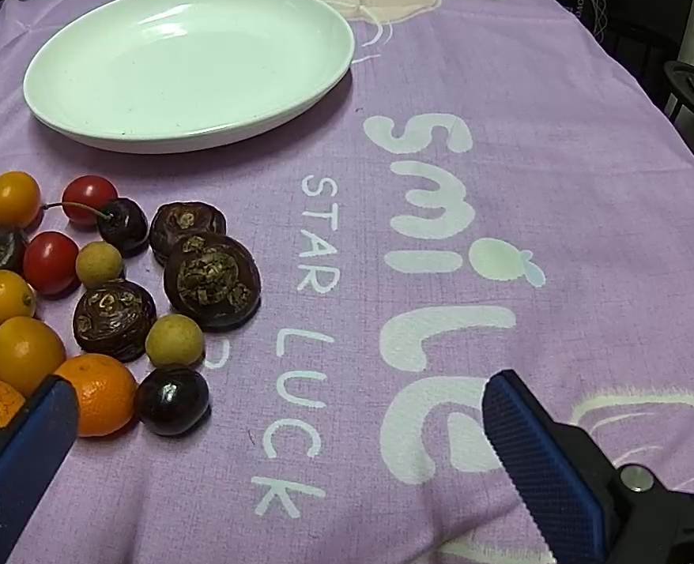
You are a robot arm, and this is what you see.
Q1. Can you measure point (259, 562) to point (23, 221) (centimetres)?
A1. about 22.2 centimetres

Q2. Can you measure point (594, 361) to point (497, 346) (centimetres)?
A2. about 5.3 centimetres

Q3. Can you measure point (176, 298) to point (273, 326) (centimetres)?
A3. about 4.6 centimetres

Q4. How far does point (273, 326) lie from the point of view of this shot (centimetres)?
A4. about 22.2 centimetres

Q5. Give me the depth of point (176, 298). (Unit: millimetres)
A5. about 203 millimetres

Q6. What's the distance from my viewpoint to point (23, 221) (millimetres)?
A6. about 234 millimetres

